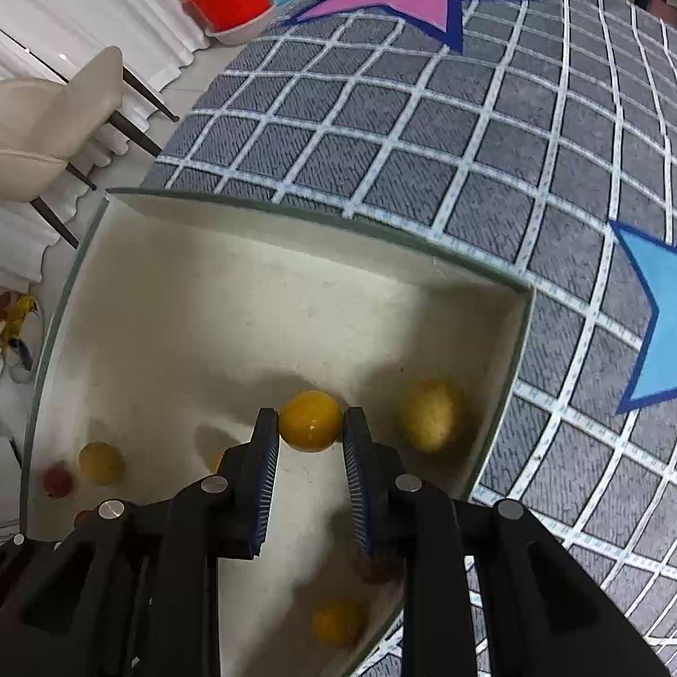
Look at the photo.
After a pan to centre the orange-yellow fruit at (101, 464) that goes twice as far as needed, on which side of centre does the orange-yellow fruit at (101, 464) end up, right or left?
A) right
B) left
A
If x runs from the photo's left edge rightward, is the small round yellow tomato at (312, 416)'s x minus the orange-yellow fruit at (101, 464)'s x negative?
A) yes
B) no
B
